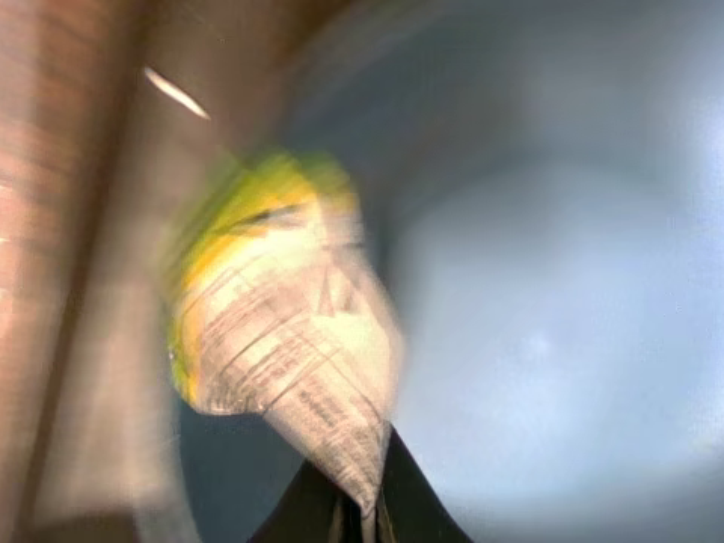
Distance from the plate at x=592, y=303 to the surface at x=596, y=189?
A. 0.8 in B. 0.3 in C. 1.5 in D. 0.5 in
C. 1.5 in
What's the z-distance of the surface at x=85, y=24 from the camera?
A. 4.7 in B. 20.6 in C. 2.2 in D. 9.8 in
A. 4.7 in
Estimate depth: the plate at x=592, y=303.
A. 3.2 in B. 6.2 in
B. 6.2 in
